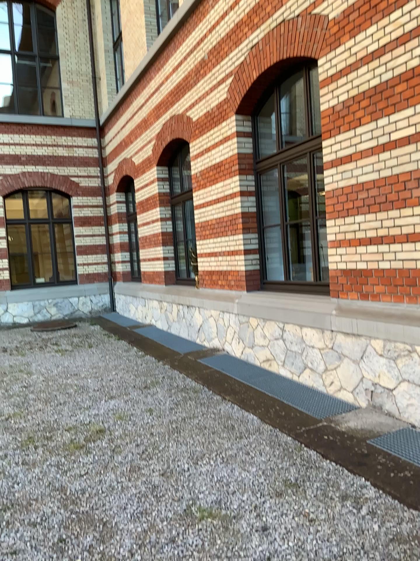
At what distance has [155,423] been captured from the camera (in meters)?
4.18

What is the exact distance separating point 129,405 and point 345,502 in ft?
8.31

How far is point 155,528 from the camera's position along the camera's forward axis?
2.60 metres

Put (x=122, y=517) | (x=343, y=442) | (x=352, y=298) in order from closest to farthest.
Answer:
1. (x=122, y=517)
2. (x=343, y=442)
3. (x=352, y=298)

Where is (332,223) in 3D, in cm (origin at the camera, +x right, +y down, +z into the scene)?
(122, -50, 456)

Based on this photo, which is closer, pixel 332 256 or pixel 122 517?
pixel 122 517

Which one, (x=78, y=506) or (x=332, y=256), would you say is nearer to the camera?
(x=78, y=506)

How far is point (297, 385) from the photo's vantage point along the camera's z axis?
488cm

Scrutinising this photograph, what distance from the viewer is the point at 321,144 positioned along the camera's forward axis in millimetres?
4516

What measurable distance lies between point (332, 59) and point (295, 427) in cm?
337

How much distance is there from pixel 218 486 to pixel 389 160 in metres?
2.84

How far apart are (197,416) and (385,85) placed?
330 centimetres

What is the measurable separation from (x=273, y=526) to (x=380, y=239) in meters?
2.48

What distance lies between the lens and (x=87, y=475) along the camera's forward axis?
327cm

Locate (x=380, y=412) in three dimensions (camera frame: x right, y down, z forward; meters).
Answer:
(1.47, 1.18, 3.98)

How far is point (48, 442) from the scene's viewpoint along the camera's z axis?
3.87 m

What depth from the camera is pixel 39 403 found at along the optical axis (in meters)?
4.84

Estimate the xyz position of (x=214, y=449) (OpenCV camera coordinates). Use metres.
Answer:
(0.04, 1.34, 3.56)

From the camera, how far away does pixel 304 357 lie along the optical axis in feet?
16.4

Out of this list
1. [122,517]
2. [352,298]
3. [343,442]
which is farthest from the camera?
[352,298]

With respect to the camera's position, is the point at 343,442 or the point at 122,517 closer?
the point at 122,517

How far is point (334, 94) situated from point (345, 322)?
215 centimetres

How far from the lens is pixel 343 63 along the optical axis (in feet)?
13.9
